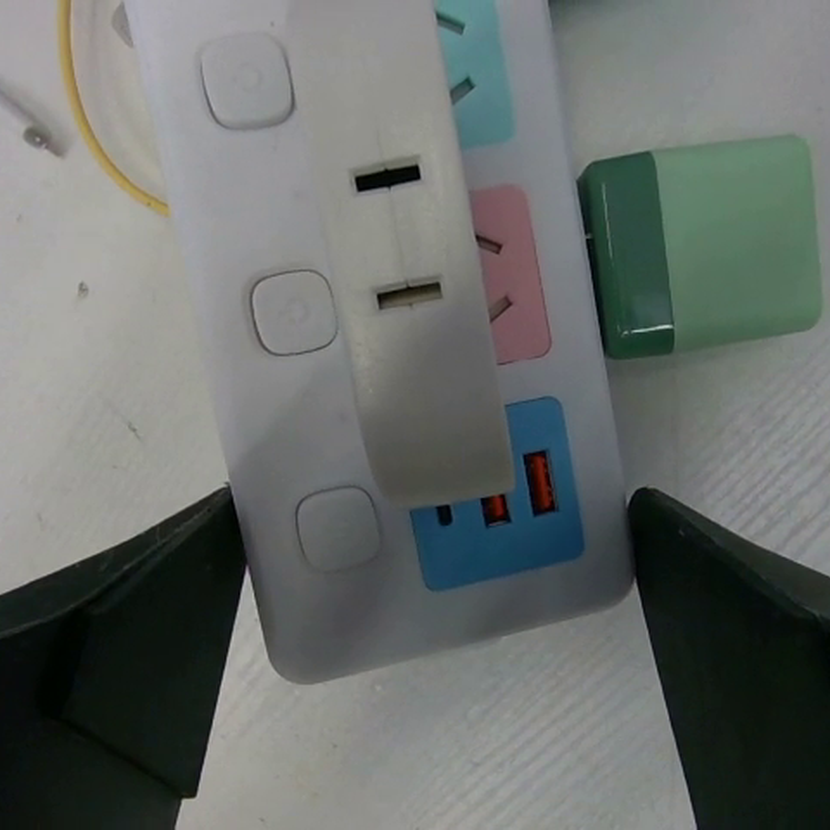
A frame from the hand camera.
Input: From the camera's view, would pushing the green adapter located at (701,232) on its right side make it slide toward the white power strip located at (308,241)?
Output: yes
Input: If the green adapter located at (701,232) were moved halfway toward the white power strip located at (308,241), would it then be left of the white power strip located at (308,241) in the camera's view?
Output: no
